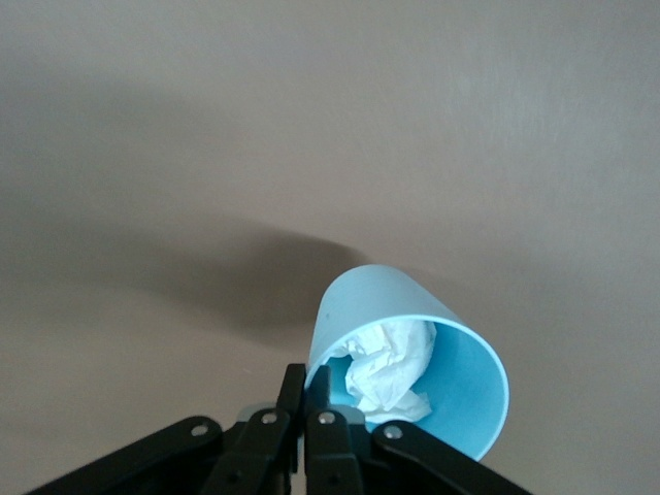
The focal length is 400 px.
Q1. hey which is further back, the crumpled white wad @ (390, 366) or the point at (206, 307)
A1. The point at (206, 307), it's more distant.

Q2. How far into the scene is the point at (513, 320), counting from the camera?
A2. Roughly 266 millimeters from the viewpoint.

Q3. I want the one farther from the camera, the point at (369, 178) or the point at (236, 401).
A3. My answer is the point at (236, 401).

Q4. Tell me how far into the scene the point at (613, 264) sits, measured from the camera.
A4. Roughly 257 millimeters.

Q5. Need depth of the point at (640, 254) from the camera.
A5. I'd estimate 255 millimeters.

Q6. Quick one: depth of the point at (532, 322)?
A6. 268 millimeters from the camera.

